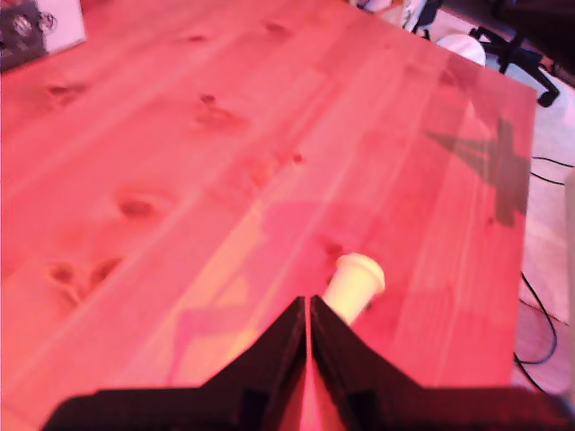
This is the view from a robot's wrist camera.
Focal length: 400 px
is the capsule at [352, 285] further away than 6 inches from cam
yes
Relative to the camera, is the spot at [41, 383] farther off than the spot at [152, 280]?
no
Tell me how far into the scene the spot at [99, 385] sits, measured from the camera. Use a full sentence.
The camera depth at the spot at [99, 385] is 8.8 inches.
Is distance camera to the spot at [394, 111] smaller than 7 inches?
no
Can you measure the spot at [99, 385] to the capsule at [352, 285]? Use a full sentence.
The vector from the spot at [99, 385] to the capsule at [352, 285] has a length of 6.3 inches.
